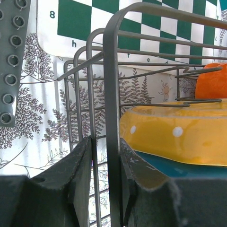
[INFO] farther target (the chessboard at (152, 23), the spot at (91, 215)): the chessboard at (152, 23)
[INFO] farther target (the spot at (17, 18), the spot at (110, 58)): the spot at (17, 18)
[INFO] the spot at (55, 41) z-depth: 194mm
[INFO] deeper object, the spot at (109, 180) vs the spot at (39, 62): the spot at (39, 62)
